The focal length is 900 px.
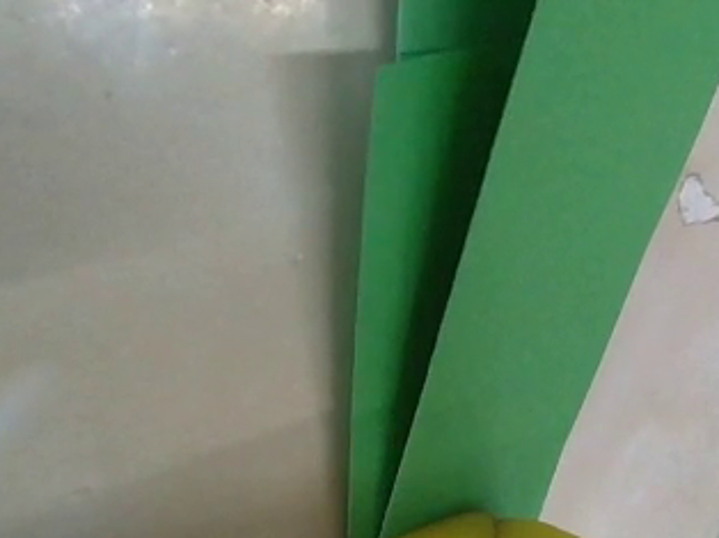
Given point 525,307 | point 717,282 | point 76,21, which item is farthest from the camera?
point 717,282

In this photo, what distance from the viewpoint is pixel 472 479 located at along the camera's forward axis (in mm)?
87

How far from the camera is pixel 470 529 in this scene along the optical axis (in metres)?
0.087

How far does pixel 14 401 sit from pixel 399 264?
3.1 centimetres

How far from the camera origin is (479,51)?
7.5cm

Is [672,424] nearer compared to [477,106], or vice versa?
[477,106]

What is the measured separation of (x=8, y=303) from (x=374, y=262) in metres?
0.028

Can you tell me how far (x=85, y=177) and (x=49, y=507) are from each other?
0.024m

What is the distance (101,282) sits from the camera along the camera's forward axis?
0.215ft

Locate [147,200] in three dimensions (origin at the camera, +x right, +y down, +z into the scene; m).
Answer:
(-0.015, -0.005, 0.066)

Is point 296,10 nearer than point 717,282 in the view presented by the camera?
Yes

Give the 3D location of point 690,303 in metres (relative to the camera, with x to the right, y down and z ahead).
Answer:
(0.041, 0.004, 0.108)

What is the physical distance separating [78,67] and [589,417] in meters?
0.068

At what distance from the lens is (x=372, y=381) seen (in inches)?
3.11

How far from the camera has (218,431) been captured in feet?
0.243

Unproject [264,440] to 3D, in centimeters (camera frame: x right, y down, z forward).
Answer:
(-0.8, 1.4, 7.7)

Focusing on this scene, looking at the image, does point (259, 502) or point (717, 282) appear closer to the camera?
point (259, 502)

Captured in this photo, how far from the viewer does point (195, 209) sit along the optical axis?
0.223 feet

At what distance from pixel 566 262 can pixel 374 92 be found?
2.5cm

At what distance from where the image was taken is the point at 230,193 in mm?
69

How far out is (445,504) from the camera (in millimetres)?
87

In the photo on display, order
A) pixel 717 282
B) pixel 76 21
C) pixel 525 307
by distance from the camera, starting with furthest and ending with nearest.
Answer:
pixel 717 282, pixel 525 307, pixel 76 21
